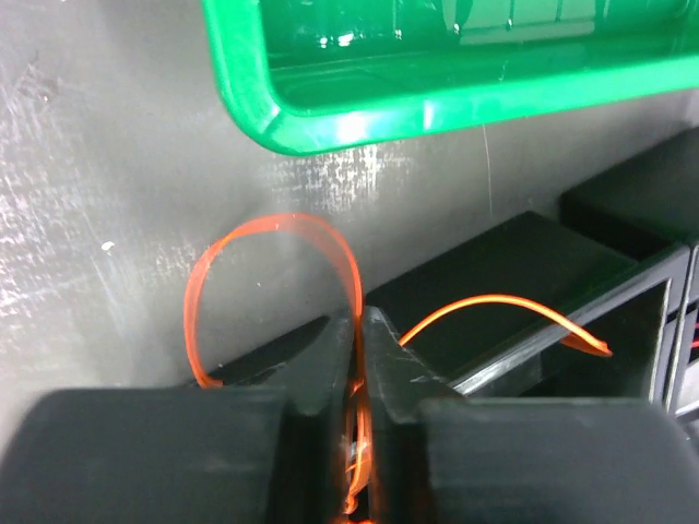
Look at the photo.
Which one is more distant from the lens: pixel (x=297, y=61) or pixel (x=654, y=237)?
I think pixel (x=654, y=237).
Which one is more distant from the lens: pixel (x=559, y=75) or pixel (x=453, y=42)?
I think pixel (x=453, y=42).
Quick sanity check: pixel (x=130, y=130) more than 10 cm out from the camera? (yes/no)
Yes.
